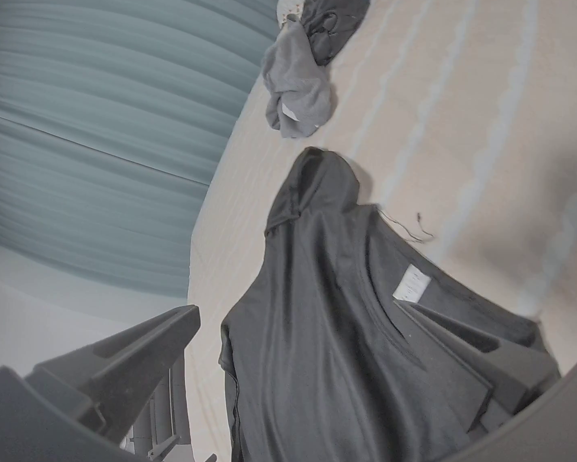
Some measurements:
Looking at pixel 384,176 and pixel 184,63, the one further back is pixel 184,63.
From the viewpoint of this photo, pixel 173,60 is 97 cm away.
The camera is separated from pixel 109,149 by 119 cm.
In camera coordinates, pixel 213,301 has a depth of 63 cm.
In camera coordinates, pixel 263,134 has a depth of 57 cm.
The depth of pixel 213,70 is 110 cm.
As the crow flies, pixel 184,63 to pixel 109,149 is 85 cm.
